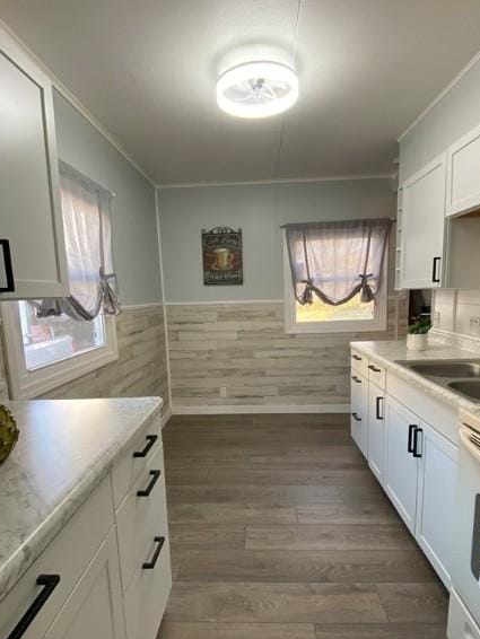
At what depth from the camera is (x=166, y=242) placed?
13.2 ft

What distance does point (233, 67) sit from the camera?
6.30ft

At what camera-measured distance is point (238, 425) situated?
3.65m

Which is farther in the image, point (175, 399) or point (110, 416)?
point (175, 399)

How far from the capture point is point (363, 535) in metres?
1.91

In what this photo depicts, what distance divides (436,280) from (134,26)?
6.74 feet

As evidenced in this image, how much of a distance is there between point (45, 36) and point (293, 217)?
2593 millimetres

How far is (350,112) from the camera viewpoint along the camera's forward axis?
252 cm

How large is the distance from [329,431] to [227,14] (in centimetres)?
310

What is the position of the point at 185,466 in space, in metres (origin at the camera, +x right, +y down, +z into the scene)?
(-0.43, 1.19, 2.81)

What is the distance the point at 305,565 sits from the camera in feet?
5.65

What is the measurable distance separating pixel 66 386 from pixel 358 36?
7.73 ft

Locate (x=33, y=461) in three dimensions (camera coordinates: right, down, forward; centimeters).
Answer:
(-54, 37, 93)

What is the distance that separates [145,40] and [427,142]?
188cm

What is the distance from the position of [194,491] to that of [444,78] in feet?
9.93

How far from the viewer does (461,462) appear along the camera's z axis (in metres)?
1.22

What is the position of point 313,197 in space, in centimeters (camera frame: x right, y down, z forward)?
(79, -129, 388)

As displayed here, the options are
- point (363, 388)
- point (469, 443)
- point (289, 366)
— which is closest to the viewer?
point (469, 443)

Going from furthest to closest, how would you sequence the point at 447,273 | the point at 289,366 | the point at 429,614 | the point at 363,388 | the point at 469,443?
1. the point at 289,366
2. the point at 363,388
3. the point at 447,273
4. the point at 429,614
5. the point at 469,443

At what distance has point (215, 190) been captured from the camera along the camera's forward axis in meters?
3.94

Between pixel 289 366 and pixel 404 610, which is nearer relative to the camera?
pixel 404 610

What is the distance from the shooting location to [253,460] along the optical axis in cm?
287
